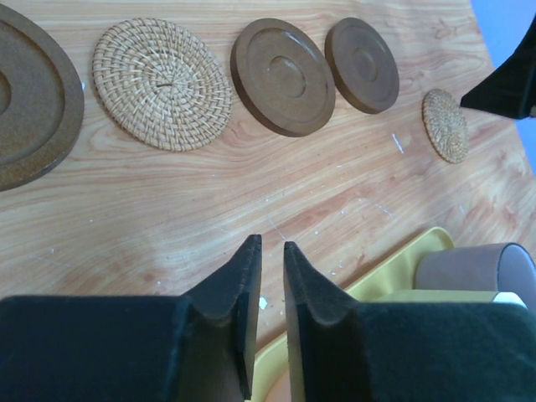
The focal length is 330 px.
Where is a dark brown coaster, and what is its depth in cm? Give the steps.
Pixel: (360, 58)
Opposite edges: (340, 21), (384, 109)
Span in the image = √((384 − 340)² + (109 − 21)²) = 98 px
Actual span ≈ 10.6 cm
Depth = focal length × actual span ÷ span in the image = 330 × 10.6 ÷ 98 = 35.7 cm
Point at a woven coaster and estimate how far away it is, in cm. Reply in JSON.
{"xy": [162, 84], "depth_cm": 23.1}
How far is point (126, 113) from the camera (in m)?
0.214
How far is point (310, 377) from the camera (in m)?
0.061
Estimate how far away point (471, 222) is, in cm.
44.7
